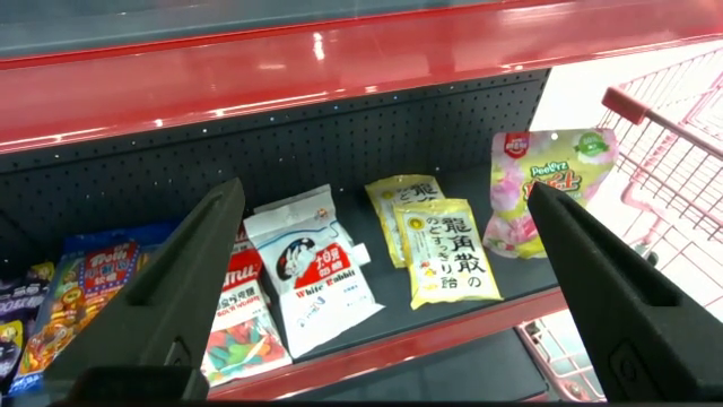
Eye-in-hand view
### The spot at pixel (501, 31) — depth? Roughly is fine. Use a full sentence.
The spot at pixel (501, 31) lies at roughly 0.21 m from the camera.

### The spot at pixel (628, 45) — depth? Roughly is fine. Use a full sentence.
The spot at pixel (628, 45) lies at roughly 0.23 m from the camera.

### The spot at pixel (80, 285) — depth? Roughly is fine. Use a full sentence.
The spot at pixel (80, 285) lies at roughly 0.52 m from the camera.

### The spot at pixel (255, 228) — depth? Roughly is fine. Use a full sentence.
The spot at pixel (255, 228) lies at roughly 0.56 m from the camera.

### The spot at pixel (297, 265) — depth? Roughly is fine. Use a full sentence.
The spot at pixel (297, 265) lies at roughly 0.53 m from the camera.

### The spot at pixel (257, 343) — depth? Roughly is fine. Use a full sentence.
The spot at pixel (257, 343) lies at roughly 0.48 m from the camera.

